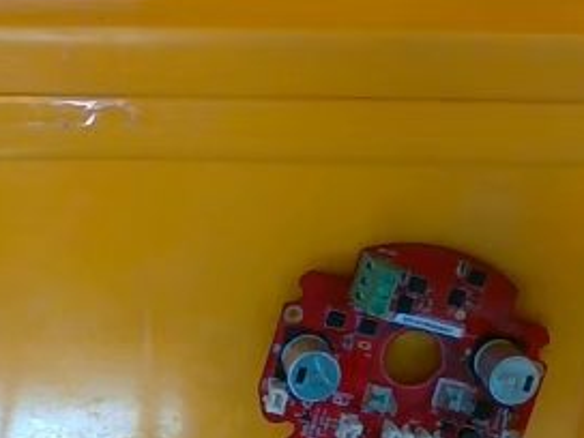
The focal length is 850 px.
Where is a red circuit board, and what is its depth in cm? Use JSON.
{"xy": [331, 366], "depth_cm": 25.2}
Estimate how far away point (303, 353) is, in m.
0.251
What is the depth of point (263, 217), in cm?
26.1
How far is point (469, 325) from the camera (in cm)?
26.8
